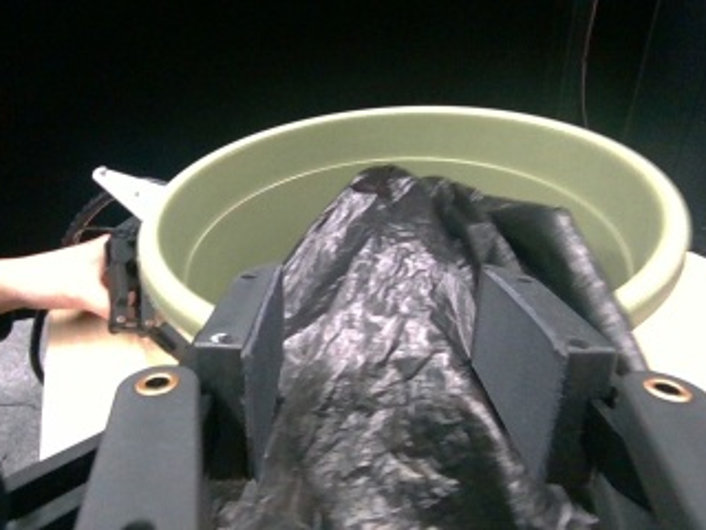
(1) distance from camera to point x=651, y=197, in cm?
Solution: 18.9 cm.
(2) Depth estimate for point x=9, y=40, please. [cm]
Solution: About 91.6 cm from the camera.
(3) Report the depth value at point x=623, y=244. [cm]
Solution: 21.1 cm, roughly.
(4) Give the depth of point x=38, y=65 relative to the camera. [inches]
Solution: That's 37.6 in.
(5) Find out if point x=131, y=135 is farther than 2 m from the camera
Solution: no
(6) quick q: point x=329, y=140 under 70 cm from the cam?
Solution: yes
